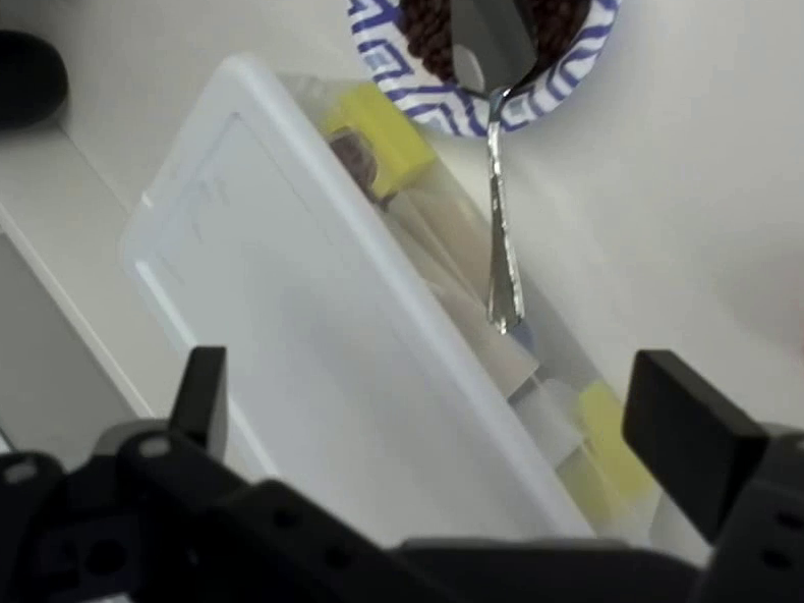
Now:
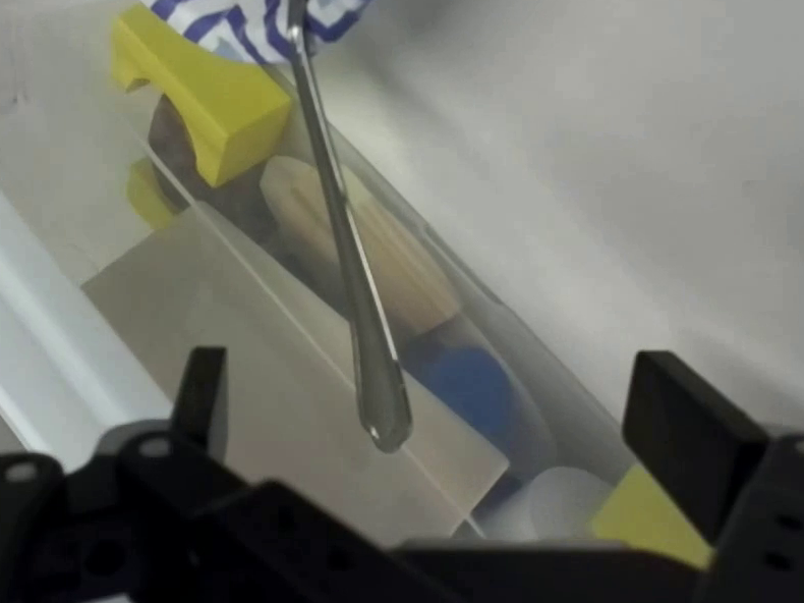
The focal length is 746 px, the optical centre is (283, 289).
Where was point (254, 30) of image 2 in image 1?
[460, 117]
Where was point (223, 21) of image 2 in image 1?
[437, 109]
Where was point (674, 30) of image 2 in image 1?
[664, 157]
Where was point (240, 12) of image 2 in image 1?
[446, 106]
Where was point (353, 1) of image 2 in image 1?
[532, 116]
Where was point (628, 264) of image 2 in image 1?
[619, 265]
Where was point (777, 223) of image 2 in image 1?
[694, 247]
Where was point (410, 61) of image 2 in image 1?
[522, 149]
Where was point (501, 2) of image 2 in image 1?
[584, 130]
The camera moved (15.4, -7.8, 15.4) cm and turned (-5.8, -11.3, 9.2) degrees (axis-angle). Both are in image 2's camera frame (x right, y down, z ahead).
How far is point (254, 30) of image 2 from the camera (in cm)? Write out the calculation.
Match in image 1: (460, 117)
Lens distortion: small
Without the rotation = (460, 117) rotated by (5.8, 11.3, -9.2) degrees = (593, -21)
Shift in x = 593 - 254 = 339 px
Pixels from centre = 593 - 283 = 310 px
Depth = (focal length · move right - pixels from centre · move ahead) / shift = (746 · 15.4 - 310 · 15.4) / 339 = (11488.4 - 4774) / 339 = 6714.4 / 339 = 19.8 cm
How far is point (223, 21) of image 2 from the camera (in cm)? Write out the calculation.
Match in image 1: (437, 109)
Lens distortion: small
Without the rotation = (437, 109) rotated by (5.8, 11.3, -9.2) degrees = (565, -24)
Shift in x = 565 - 223 = 342 px
Pixels from centre = 565 - 283 = 282 px
Depth = (focal length · move right - pixels from centre · move ahead) / shift = (746 · 15.4 - 282 · 15.4) / 342 = (11488.4 - 4342.8) / 342 = 7145.6 / 342 = 20.9 cm
